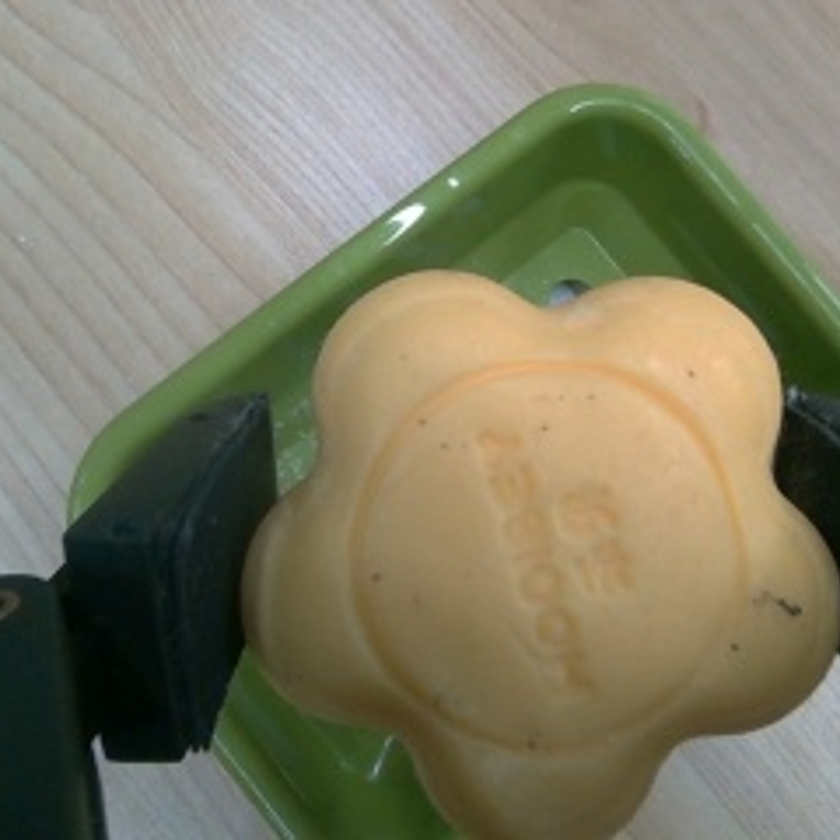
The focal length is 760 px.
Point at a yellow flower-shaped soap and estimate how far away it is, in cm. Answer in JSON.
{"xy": [540, 579], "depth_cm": 6.3}
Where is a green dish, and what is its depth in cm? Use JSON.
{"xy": [593, 197], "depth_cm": 15.3}
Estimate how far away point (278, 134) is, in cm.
17.1
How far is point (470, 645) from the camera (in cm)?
6.5
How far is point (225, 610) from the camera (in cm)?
7.5
